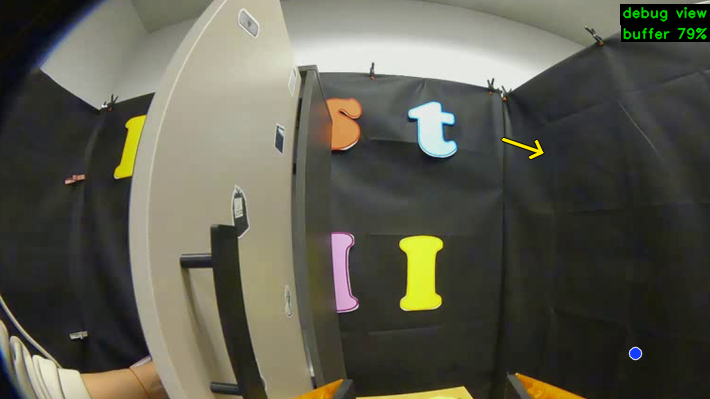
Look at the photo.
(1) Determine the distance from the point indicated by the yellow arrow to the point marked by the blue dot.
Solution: about 75 cm
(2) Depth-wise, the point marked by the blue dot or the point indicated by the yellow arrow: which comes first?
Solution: the point marked by the blue dot
